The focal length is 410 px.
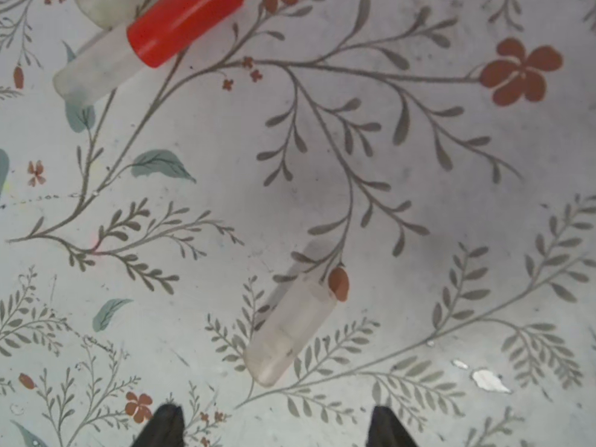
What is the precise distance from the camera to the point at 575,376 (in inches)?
4.96

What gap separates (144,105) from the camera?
0.147 meters

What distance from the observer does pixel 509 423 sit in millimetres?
133

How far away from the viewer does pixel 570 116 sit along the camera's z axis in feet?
0.374

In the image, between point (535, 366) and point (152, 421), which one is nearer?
point (152, 421)

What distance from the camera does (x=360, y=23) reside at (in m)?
0.123

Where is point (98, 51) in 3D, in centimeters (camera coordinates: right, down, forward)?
(-7.2, -5.8, 13.8)

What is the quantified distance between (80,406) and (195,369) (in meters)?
0.065

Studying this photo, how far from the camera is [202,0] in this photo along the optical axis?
0.120 m

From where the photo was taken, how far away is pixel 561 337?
0.411 ft

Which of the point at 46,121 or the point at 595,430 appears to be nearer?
the point at 595,430

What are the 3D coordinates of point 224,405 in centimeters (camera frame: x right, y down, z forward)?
(-2.9, 6.6, 16.1)

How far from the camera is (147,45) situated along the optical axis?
0.127 metres

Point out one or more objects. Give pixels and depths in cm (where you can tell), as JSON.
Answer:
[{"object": "red cap", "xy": [186, 12], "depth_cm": 12.2}, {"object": "clear cap", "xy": [289, 329]}]

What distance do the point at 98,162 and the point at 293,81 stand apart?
0.086m

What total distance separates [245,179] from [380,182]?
46mm

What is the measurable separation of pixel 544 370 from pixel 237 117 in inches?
4.79

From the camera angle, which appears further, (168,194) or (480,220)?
(168,194)
